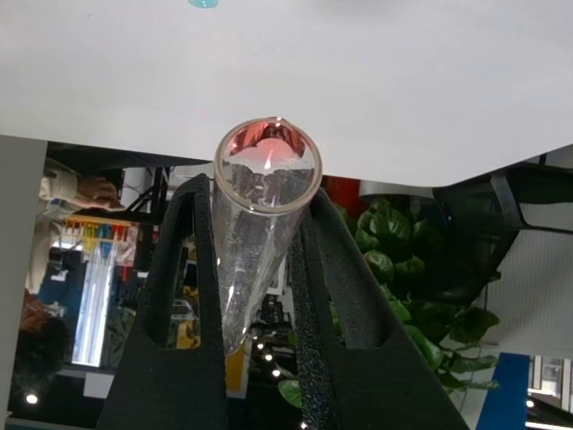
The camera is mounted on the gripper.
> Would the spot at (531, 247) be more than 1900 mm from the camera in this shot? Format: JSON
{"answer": true}
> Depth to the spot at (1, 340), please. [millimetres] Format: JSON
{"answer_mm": 796}
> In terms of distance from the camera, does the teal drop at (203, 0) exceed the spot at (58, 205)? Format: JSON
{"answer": false}
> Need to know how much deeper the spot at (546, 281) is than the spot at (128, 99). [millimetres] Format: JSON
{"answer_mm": 2267}
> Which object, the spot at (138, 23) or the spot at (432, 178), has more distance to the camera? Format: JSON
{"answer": "spot at (432, 178)"}
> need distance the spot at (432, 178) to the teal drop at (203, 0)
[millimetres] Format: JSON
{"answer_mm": 356}
